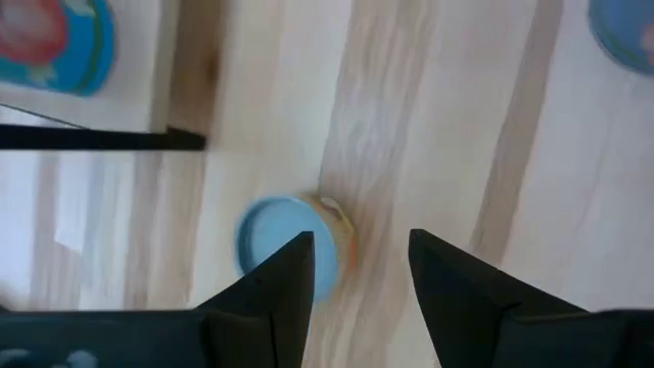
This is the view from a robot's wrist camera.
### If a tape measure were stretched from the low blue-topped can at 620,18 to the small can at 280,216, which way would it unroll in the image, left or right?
Left.

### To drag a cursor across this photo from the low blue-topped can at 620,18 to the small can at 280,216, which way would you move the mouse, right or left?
Left.

